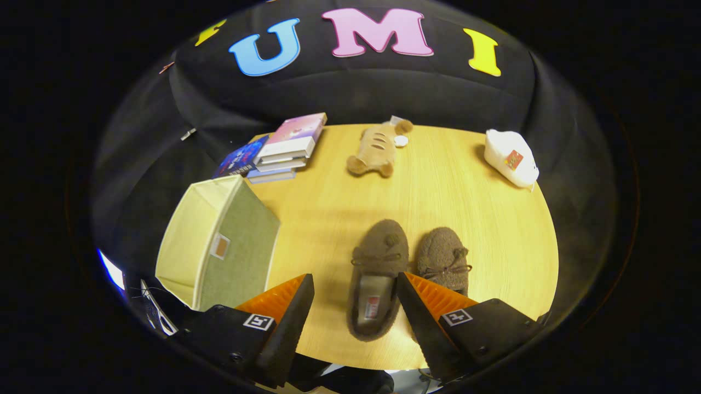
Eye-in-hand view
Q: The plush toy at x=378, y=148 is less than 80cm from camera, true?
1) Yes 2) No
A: 1
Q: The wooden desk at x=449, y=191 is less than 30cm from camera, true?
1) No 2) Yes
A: 1
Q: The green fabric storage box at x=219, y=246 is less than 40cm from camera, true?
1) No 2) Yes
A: 2
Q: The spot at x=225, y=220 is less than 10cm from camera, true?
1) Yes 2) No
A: 2
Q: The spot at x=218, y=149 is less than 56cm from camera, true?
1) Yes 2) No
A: 2
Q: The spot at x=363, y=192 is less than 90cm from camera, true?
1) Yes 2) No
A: 1
